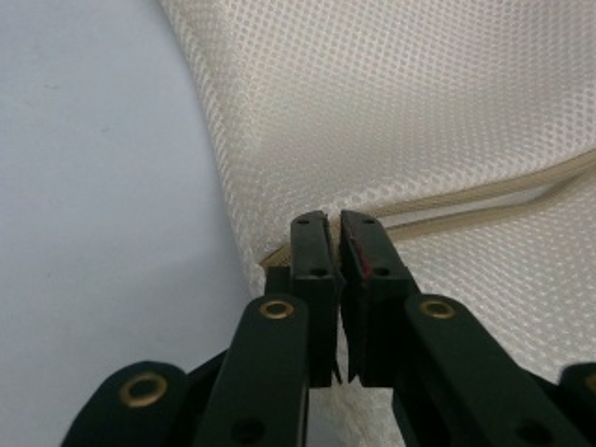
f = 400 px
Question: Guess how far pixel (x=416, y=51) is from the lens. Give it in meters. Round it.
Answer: About 0.19 m.

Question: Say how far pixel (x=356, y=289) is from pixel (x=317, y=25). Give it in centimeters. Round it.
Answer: I'd say 15 cm.

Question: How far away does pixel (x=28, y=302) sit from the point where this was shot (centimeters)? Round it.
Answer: Roughly 13 cm.

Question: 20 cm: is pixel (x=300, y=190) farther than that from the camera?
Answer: no

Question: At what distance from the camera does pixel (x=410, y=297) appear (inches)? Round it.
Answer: Approximately 3 in.

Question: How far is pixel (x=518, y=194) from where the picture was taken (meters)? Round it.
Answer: The camera is 0.17 m from pixel (x=518, y=194).

